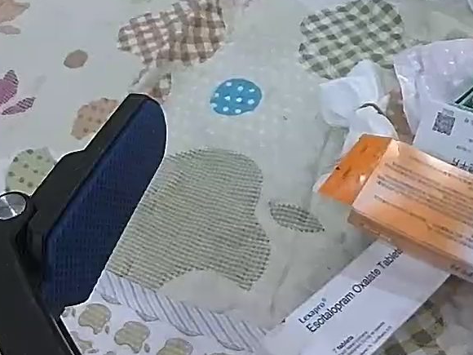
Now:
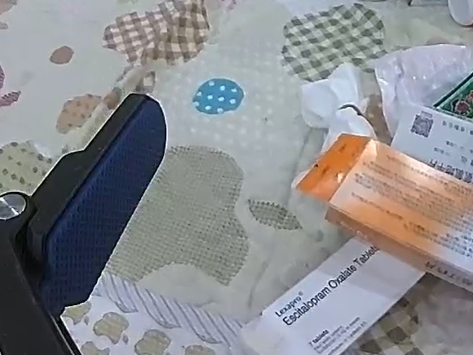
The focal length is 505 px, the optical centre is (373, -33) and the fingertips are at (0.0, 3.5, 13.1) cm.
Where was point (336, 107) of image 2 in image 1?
[356, 106]
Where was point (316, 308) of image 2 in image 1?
[340, 313]
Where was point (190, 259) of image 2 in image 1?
[211, 265]
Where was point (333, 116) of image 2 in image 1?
[354, 115]
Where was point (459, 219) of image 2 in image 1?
out of view
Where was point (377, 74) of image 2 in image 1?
[397, 70]
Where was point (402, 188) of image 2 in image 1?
[425, 188]
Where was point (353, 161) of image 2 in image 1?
[375, 163]
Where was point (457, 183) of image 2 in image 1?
out of view
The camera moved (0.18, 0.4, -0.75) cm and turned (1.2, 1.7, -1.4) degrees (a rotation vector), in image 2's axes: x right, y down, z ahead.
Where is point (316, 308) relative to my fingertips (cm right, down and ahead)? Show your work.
Same point in image 1: (340, 313)
Lens distortion: too large to triangulate
Estimated depth ≈ 20.4 cm
Right of the camera ≈ -2.8 cm
Down from the camera ≈ 16.6 cm
From the fingertips = (right, down, depth) − fingertips = (-2.8, 16.6, 20.4) − (0.0, 3.5, 13.1) = (-2.8, 13.1, 7.3) cm
Between the fingers? no
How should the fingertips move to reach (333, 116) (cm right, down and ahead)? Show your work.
Same point in image 1: (354, 115)
Lens distortion: small
With the camera's turn undone = (354, 115) rotated by (-1.2, -1.7, 1.4) degrees = (335, 126)
Shift in y = 126 − 116 = 10 px
Pixels from centre = 126 − (-33) = 159 px
Depth = (focal length × move down − pixels from centre × move ahead) ÷ shift = (505 × 0.4 − 159 × (-0.75)) ÷ 10 = (202 − (-119.25)) ÷ 10 = 321.25 ÷ 10 = 32.1 cm
Right of the camera ≈ -2.6 cm
Down from the camera ≈ 9.8 cm
From the fingertips = (right, down, depth) − fingertips = (-2.6, 9.8, 32.1) − (0.0, 3.5, 13.1) = (-2.6, 6.3, 19.0) cm
Between the fingers? no
